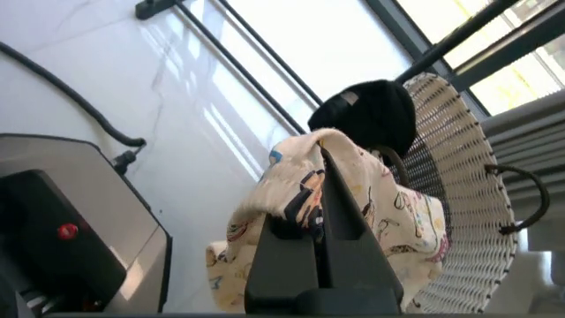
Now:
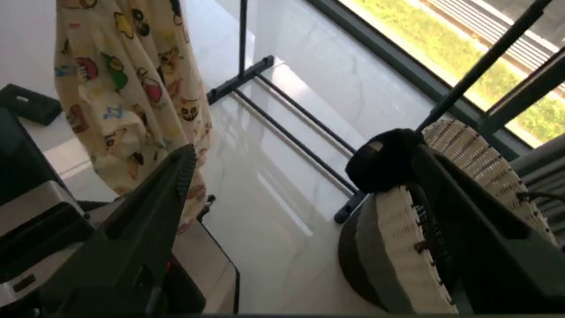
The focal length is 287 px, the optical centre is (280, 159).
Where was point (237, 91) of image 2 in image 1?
[181, 6]
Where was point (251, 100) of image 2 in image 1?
[200, 21]
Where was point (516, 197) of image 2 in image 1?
[483, 168]
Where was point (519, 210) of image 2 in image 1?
[483, 183]
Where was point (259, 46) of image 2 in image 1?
out of view
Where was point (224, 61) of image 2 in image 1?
out of view
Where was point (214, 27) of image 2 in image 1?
out of view
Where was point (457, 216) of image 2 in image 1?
on the gripper
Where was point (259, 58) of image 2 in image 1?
out of view
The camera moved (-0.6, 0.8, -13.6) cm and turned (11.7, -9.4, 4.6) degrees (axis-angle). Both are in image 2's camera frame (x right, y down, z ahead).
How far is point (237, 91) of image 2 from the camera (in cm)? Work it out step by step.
Match in image 1: (181, 6)
Lens distortion: small
With the camera's turn undone = (181, 6) rotated by (-11.7, 9.4, -4.6) degrees = (229, 85)
Shift in x = 229 − 237 = -8 px, too small to triangulate
Depth ≈ 111.3 cm
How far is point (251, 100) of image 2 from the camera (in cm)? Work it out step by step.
Match in image 1: (200, 21)
Lens distortion: small
With the camera's turn undone = (200, 21) rotated by (-11.7, 9.4, -4.6) degrees = (245, 95)
Shift in x = 245 − 251 = -6 px, too small to triangulate
Depth ≈ 111.6 cm
